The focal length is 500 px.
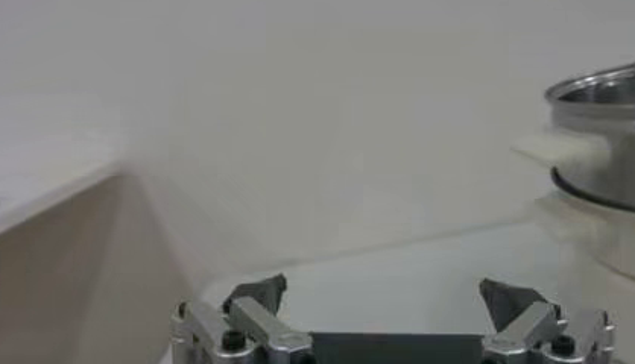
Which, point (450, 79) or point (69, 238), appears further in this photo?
point (69, 238)

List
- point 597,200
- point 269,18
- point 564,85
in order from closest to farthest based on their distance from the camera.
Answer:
point 597,200, point 564,85, point 269,18

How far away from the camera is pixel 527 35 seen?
62.9cm

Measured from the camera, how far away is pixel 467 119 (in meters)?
0.668

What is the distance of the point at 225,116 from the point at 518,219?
1.440ft

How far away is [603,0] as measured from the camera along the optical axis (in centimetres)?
60.7

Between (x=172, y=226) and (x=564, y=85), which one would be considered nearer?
(x=564, y=85)

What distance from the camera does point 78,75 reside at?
27.20 inches

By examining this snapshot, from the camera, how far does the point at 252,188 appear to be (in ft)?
2.368

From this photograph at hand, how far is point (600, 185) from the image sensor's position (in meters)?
0.348

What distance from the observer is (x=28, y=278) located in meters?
0.794

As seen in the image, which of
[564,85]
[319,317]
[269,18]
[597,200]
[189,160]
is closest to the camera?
[597,200]

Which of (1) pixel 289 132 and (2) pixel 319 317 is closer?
(2) pixel 319 317

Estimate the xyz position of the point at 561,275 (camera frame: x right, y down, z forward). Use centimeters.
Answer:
(27.3, 10.5, 53.8)

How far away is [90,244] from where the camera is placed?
769mm

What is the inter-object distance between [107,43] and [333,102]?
306mm

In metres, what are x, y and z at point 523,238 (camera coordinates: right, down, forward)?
(0.274, 0.076, 0.644)

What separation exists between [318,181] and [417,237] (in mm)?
166

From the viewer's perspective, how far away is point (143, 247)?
0.764 m

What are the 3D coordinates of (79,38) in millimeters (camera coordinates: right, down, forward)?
(-309, -188, 676)

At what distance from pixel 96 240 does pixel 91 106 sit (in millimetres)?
198

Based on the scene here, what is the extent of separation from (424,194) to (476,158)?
0.089m

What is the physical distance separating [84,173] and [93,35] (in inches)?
7.15
